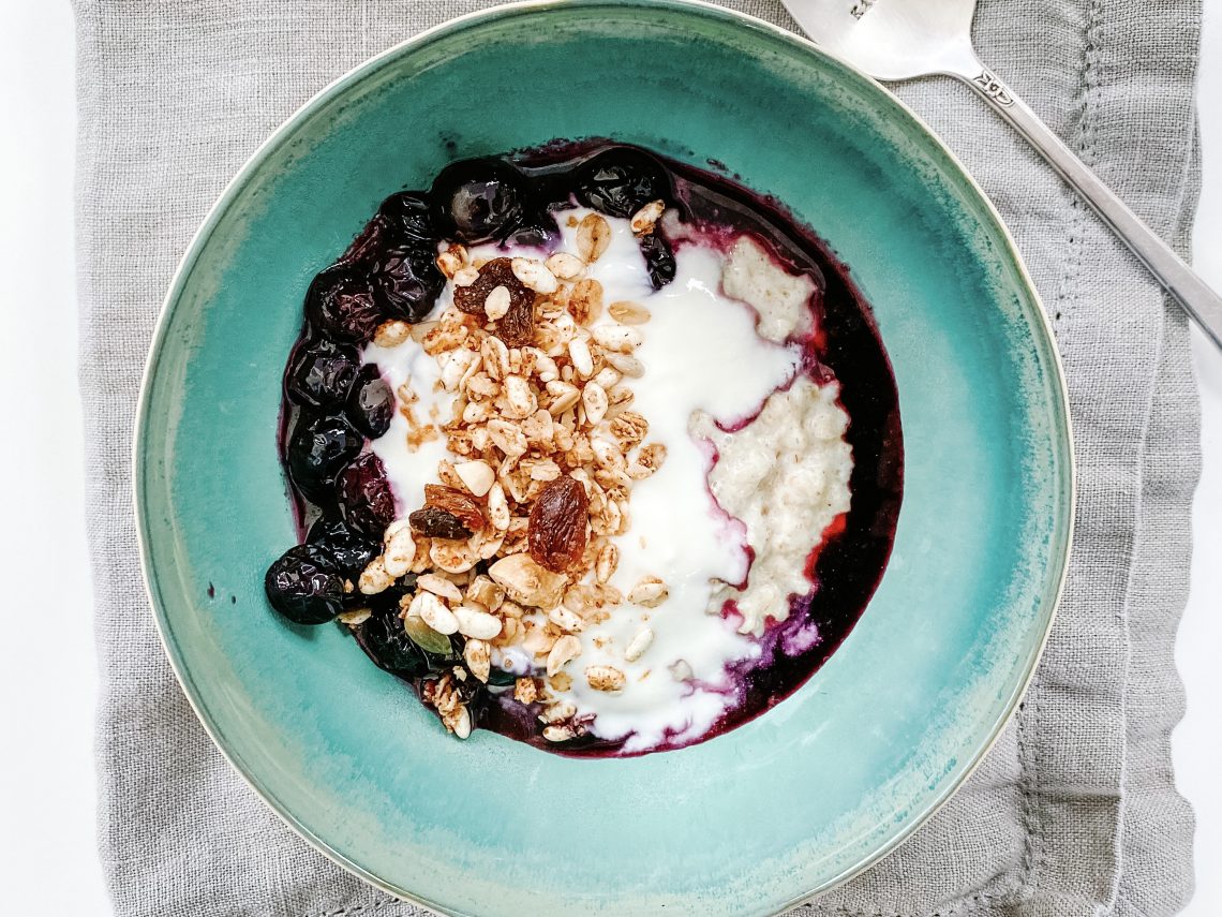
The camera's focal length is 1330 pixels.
the cooked blueberry at [399, 640], width
0.5 in.
What's the grasp width for the white yogurt at [673, 498]?
a) 5.5 in b) 1.7 in c) 3.0 in d) 10.0 in
c
Planning a pinch grasp on the porridge at [590, 453]: how wide is it?
a) 4.1 in b) 2.1 in
a
Estimate how far from the lens the white yogurt at [673, 498] is.
a) 15.1 in b) 5.1 in c) 8.7 in
c
